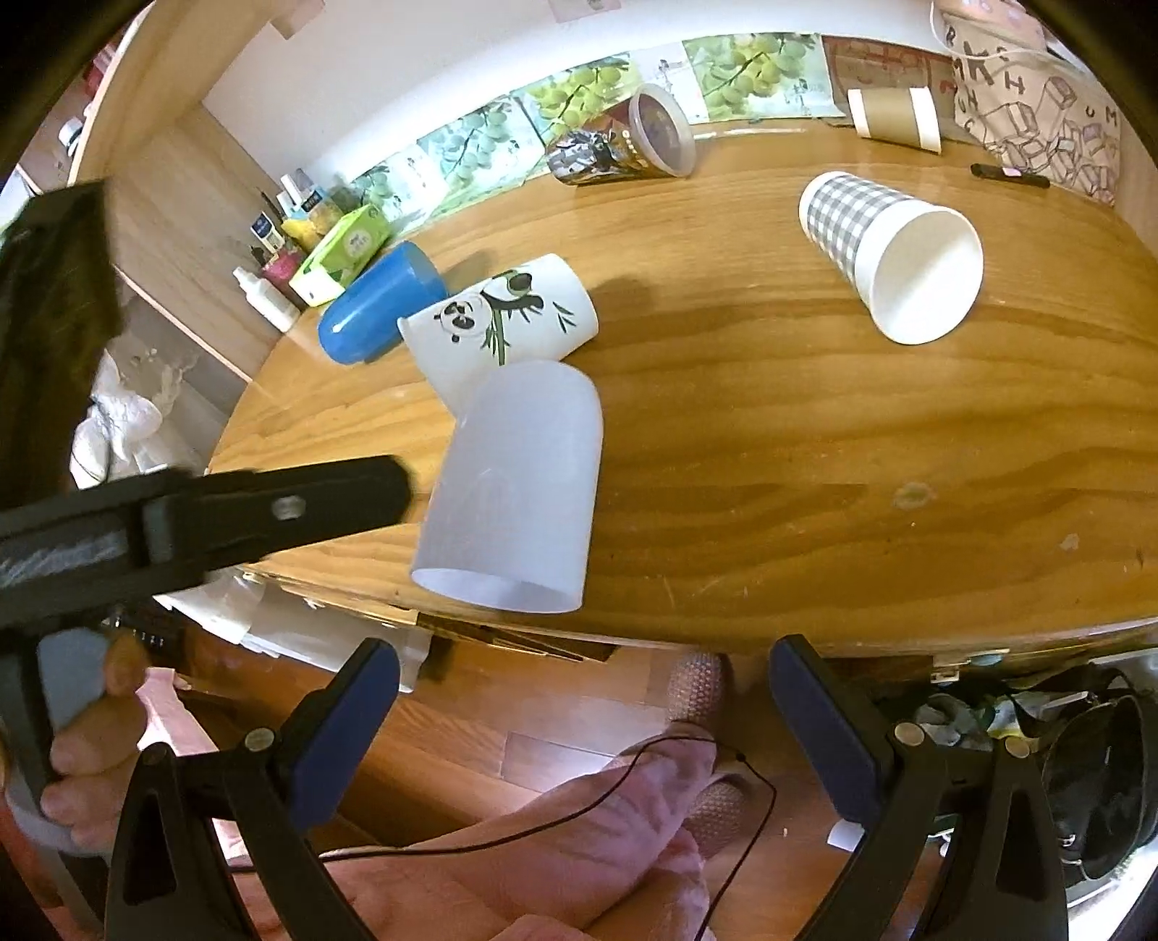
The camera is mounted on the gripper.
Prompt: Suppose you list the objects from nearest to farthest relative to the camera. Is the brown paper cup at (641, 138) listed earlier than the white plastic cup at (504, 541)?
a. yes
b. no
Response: b

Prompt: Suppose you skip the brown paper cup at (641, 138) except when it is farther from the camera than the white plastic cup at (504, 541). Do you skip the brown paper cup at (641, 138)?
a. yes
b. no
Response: b

